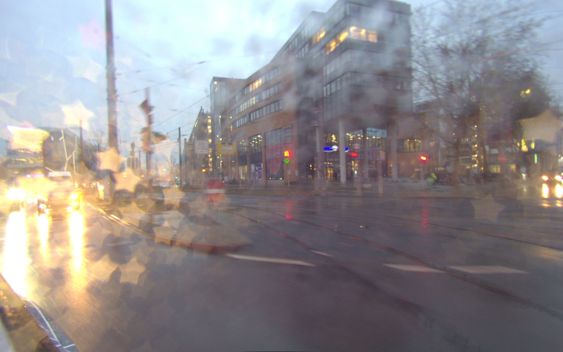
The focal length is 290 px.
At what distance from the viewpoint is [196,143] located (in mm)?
45966

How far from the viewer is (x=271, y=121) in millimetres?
57370

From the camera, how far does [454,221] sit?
9.41m

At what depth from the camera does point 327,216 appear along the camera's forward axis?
1139 centimetres

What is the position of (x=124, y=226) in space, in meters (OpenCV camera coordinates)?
(-4.90, 1.58, 9.36)

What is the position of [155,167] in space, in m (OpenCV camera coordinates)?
(-24.46, -1.49, 58.99)

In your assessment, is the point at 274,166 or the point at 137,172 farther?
the point at 274,166

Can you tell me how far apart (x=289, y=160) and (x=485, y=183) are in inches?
1188

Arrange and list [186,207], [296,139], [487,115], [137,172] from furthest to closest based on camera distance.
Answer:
[296,139] → [487,115] → [137,172] → [186,207]

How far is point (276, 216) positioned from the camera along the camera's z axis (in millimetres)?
11800

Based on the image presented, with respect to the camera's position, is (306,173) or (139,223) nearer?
(139,223)

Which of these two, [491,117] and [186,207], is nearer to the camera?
[186,207]

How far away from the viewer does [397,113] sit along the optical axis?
36.7 m

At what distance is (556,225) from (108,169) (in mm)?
19100

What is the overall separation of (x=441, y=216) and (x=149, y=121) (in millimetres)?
10851

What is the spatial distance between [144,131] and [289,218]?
236 inches

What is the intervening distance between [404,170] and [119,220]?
73.0m

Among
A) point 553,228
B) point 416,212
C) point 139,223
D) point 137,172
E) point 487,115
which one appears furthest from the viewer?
point 487,115

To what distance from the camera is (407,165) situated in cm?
7309

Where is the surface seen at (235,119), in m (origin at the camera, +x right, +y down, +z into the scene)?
(-10.35, -13.51, 73.55)

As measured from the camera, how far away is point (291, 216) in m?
11.8

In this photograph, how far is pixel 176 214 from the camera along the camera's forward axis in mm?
12824

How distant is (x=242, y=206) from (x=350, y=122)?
4367 centimetres
